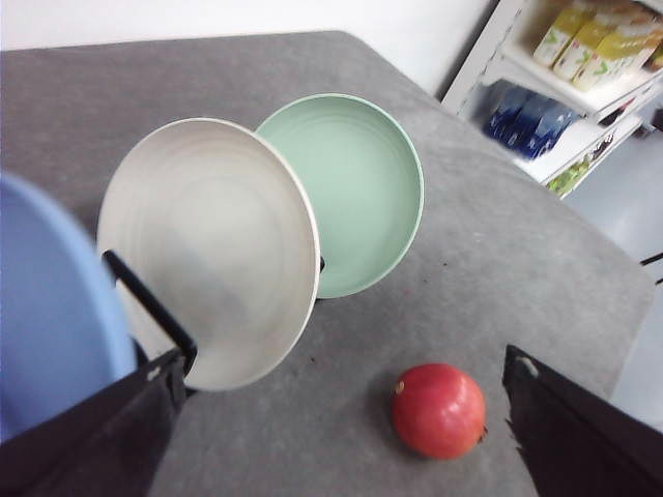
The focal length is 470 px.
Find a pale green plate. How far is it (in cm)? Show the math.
Pixel: (350, 154)
Edges: (319, 95), (386, 275)
Size in pixels = sqrt((386 - 319)^2 + (275 - 95)^2) = 192 px
Actual size: about 19.7 cm
Depth = focal length * actual size / size in pixels = 470 * 19.7 / 192 = 48.2 cm
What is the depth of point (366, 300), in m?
0.537
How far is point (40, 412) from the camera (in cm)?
29.4
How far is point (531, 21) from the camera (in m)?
1.512
